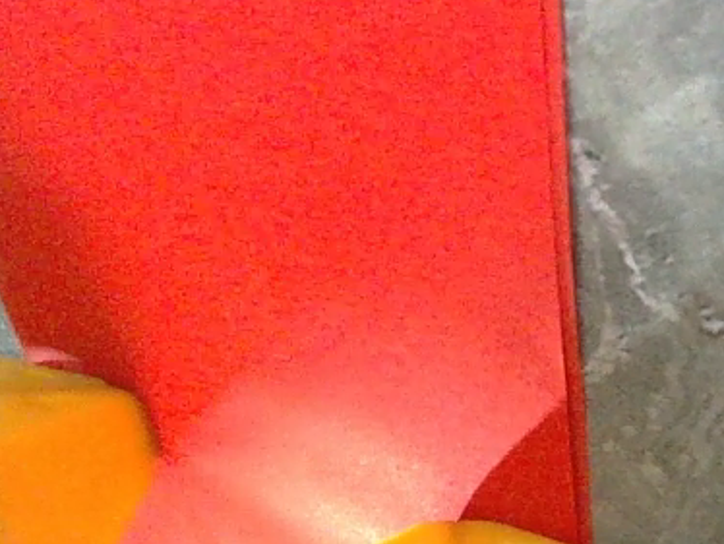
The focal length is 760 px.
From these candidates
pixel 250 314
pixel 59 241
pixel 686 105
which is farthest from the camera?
pixel 59 241

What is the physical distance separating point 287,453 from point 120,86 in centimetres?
5.2

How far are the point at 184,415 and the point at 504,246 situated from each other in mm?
63

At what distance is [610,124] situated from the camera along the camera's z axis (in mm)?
62

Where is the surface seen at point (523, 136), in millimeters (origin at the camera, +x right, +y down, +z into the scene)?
(15, -12, 67)

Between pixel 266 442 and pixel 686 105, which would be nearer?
pixel 686 105

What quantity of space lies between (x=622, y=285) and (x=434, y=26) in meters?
0.029

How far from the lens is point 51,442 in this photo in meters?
0.105

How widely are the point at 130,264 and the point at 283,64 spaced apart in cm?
4.3

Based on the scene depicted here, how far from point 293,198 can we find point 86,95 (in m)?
0.034

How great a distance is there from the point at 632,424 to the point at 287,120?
4.8 centimetres

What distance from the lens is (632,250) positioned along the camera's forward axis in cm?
6.5

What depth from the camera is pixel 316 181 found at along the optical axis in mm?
83

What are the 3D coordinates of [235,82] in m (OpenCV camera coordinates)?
(-0.014, -0.021, 0.085)

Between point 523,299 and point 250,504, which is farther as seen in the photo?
point 250,504

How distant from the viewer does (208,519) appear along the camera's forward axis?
123 mm

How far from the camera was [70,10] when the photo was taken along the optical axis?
3.83 inches

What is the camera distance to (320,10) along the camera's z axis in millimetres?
75

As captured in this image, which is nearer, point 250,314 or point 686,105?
point 686,105

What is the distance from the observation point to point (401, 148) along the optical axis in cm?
7.5

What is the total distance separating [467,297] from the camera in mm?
77

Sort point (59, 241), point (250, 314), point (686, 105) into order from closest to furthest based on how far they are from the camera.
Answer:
point (686, 105) → point (250, 314) → point (59, 241)

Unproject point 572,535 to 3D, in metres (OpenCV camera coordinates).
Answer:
(0.023, 0.029, 0.080)
